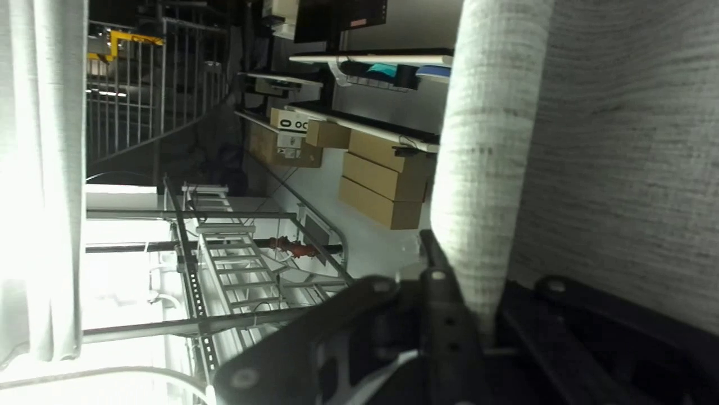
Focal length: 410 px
Checking: how far is the spot at pixel [78, 213] from my camera right now, in m? Roughly is fine. Number only.
1.1

What's the distance from my viewpoint to the smaller brown box at [329, 135], in m? Roughly is fine. Number only.
2.5

What's the depth of the white-edged board at [371, 58] in this frame, in m? Roughly is fine. Number only.
2.2

How far is the smaller brown box at [329, 135] away from the printed box at [290, 120], in m? Roughly is fine. Number only.
0.9

camera to the pale wall at [371, 242] distance pls
[m] Roughly is fine. Number only.
3.0

checking depth order, the wide carton at [287, 151] or the printed box at [290, 120] nearer the camera?
printed box

Which is closer to where the photo was taken from, the spot at pixel [145, 231] or the spot at pixel [387, 169]?
spot at pixel [387, 169]

